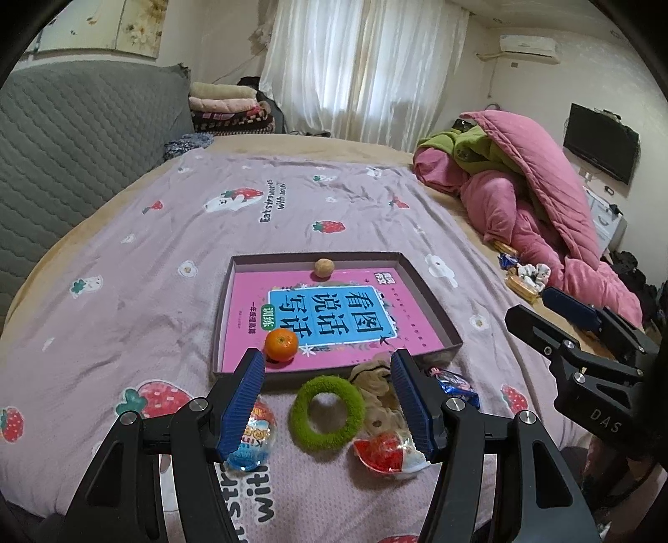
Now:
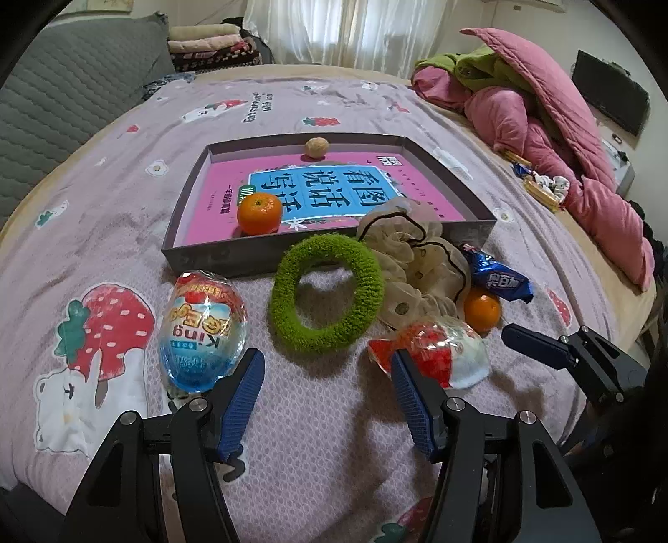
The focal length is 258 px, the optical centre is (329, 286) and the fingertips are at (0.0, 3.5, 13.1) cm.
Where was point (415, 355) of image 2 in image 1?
[380, 454]
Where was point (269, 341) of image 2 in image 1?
[289, 438]
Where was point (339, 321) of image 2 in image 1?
[336, 433]
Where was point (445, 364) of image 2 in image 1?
[399, 459]
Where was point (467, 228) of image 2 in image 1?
[436, 354]
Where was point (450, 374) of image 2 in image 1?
[401, 465]
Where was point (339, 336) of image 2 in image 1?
[335, 442]
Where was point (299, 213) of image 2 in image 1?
[310, 340]
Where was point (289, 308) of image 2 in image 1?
[304, 420]
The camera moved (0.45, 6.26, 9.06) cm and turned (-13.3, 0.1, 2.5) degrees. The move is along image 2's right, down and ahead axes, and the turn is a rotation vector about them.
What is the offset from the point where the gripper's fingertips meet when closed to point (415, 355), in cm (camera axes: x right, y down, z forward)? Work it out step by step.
Same point in image 1: (380, 454)
Lens distortion: too large to triangulate
Depth by eye ≈ 12.3 cm
Right of the camera ≈ 4.4 cm
Down from the camera ≈ 3.5 cm
From the fingertips = (right, down, depth) − fingertips = (4.4, 3.5, 12.3) − (0.0, 3.5, 13.1) = (4.4, 0.0, -0.8) cm
Between the fingers? maybe
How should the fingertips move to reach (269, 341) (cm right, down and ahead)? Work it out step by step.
Same point in image 1: (289, 438)
Lens distortion: too large to triangulate
Depth by eye ≈ 16.5 cm
Right of the camera ≈ -4.0 cm
Down from the camera ≈ 3.6 cm
From the fingertips = (right, down, depth) − fingertips = (-4.0, 3.6, 16.5) − (0.0, 3.5, 13.1) = (-4.0, 0.1, 3.4) cm
Between the fingers? no
